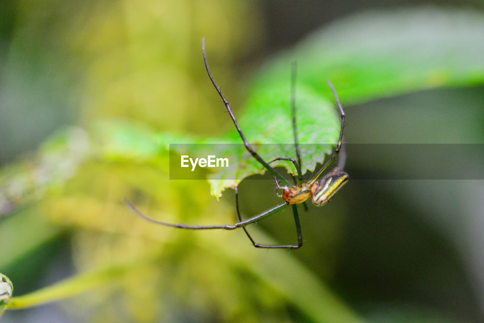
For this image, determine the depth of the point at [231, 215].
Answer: 3.2 inches
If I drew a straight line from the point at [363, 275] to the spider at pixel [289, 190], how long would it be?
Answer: 1.2 inches
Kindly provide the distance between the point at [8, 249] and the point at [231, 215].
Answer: 1.4 inches
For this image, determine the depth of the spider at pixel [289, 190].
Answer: 2.6 inches
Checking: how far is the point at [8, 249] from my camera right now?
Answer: 3.0 inches
